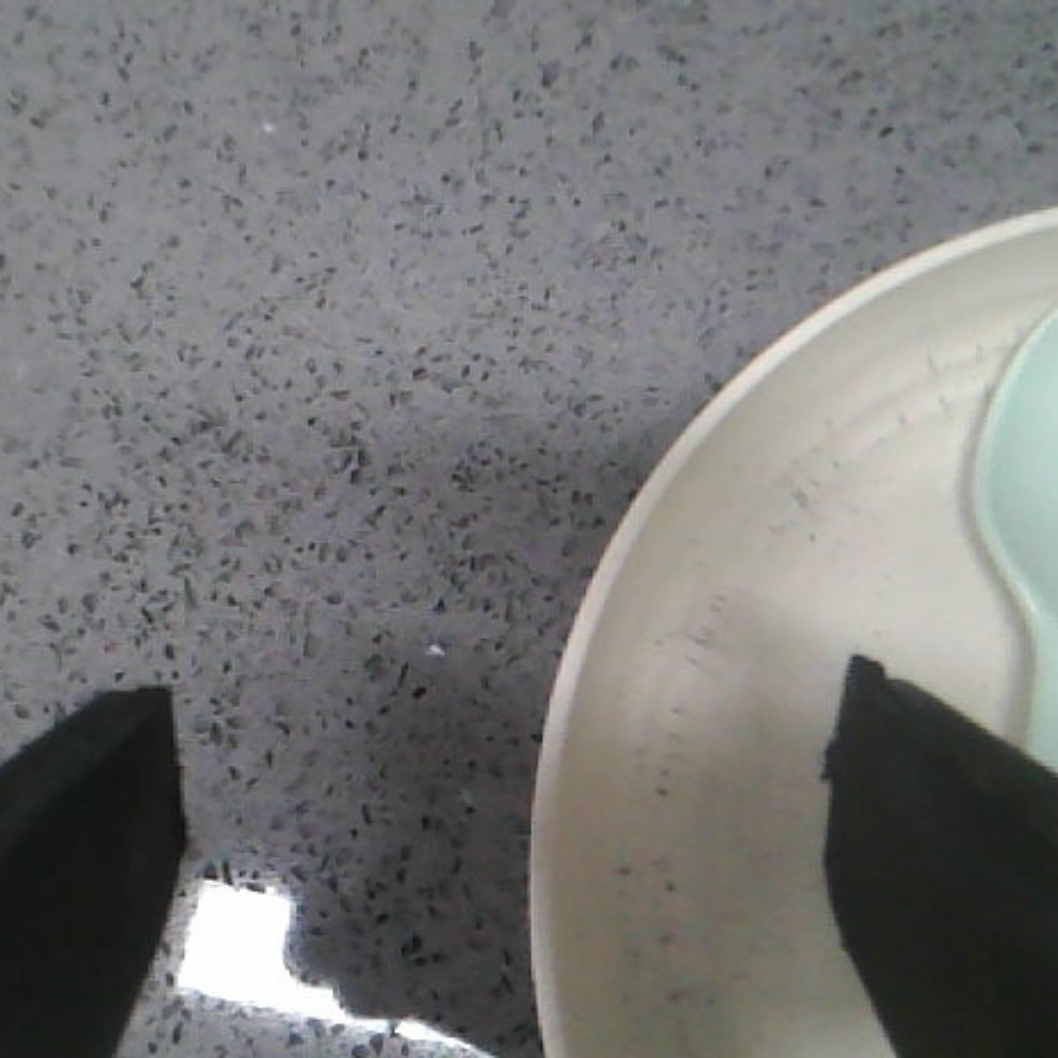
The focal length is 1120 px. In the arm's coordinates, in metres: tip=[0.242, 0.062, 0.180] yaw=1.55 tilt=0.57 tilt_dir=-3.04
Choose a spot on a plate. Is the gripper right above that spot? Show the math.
Plate: pixel (796, 536)
Going straight down, the gripper lands at: (514, 792)
Error right in the picture ≈ 0.045 m
Error up in the picture ≈ 0.042 m
Picture right, in the arm's axes = (cos(yaw), sin(yaw)) = (cos(1.55), sin(1.55)) = (0.021, 1.000)
Picture up, in the arm's axes = (-sin(yaw), cos(yaw)) = (-1.000, 0.021)
Move = error right * picture right + error up * picture up = 0.045 * (0.021, 1.000) + 0.042 * (-1.000, 0.021) = (-0.041, 0.046) m
Target = tip + move = (0.242, 0.062) + (-0.041, 0.046) = (0.201, 0.108) m
Distance to move = sqrt((-0.041)^2 + 0.046^2) = 0.062 m
Lined up (within 0.02 m)? 0.062 >= 0.02, so no
